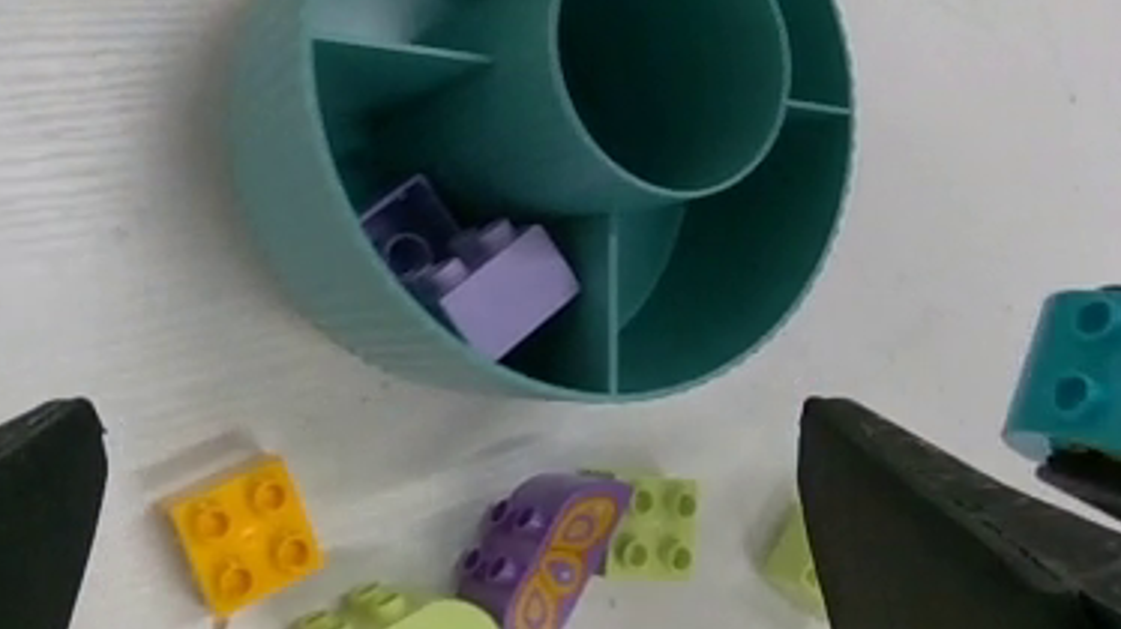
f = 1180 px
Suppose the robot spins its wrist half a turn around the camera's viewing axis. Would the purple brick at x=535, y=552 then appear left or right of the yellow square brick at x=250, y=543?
left
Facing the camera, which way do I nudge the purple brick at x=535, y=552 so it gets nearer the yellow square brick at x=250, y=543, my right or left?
right
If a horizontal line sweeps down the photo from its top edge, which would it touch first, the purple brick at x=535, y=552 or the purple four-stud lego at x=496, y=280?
the purple four-stud lego
